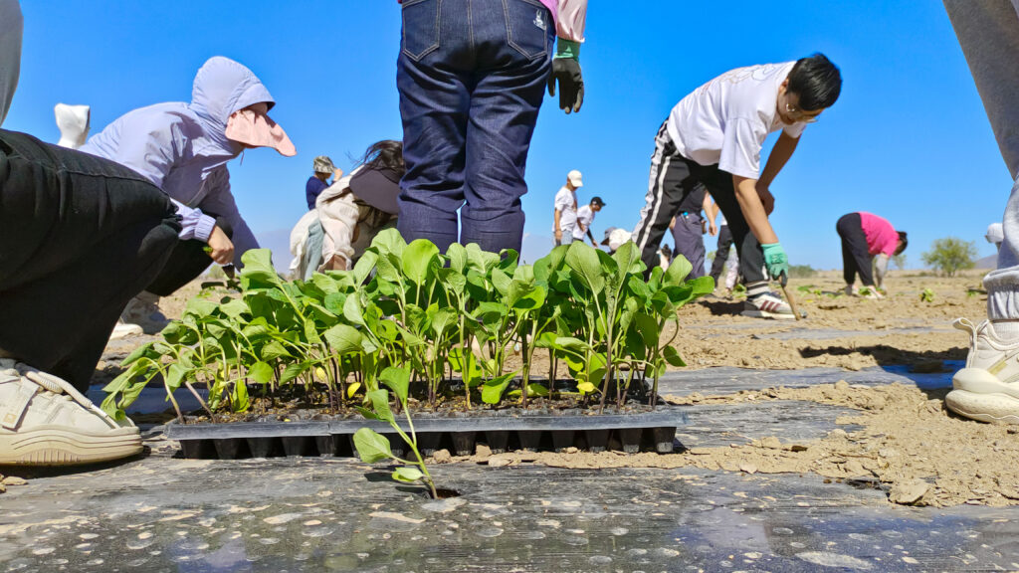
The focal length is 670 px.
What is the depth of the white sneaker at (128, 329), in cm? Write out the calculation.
Edge pixels: (109, 336), (143, 330)
Real size across the line of sight ≈ 22.0 cm
Size in pixels = √((143 − 109)² + (336 − 330)²) = 35 px
Depth = focal length × real size ÷ size in pixels = 670 × 22.0 ÷ 35 = 421.1 cm
